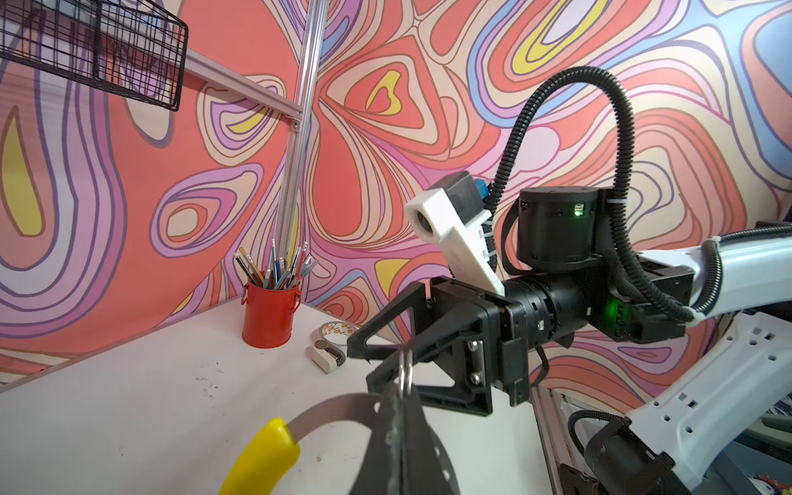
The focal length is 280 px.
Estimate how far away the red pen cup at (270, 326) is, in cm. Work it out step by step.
Physical size ≈ 11.4 cm
Edges: (270, 348), (271, 290)
Apparent size = √((271 − 270)² + (348 − 290)²) = 58 px
Depth = focal length × physical size ÷ apparent size = 280 × 11.4 ÷ 58 = 55.0 cm
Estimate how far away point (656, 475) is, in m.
0.294
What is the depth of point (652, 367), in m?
0.582
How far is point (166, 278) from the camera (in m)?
0.542
